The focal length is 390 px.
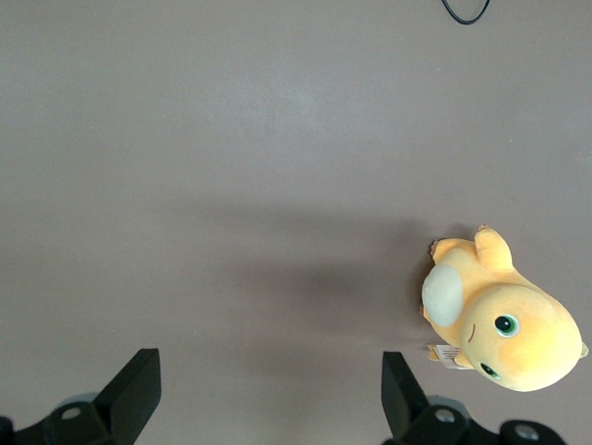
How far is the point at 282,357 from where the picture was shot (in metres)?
0.62

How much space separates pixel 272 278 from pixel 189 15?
1.257ft

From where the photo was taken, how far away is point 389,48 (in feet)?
1.71

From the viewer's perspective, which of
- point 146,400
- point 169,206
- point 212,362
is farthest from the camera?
point 212,362

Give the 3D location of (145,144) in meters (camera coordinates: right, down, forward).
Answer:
(-0.211, -0.109, 0.550)

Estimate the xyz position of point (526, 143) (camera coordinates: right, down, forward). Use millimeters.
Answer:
(326, -112, 545)

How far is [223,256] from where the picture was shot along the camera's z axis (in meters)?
0.59

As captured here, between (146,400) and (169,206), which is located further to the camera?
(169,206)

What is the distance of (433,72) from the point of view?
52.7 cm

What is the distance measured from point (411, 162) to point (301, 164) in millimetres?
156

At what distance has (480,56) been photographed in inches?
20.64

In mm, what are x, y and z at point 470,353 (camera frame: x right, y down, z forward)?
(230, 173, 513)

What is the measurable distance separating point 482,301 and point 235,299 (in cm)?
34.8

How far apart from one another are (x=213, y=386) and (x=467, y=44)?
630mm

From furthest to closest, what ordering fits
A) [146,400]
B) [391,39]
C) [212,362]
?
[212,362] > [391,39] > [146,400]

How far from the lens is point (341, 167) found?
554mm

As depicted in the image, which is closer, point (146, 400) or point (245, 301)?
point (146, 400)

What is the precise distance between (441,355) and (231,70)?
20.17 inches

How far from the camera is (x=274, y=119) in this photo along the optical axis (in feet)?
1.77

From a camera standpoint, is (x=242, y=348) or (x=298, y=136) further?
(x=242, y=348)

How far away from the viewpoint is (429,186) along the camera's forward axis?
0.56 m

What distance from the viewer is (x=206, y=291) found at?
0.60 m

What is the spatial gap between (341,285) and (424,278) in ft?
0.41
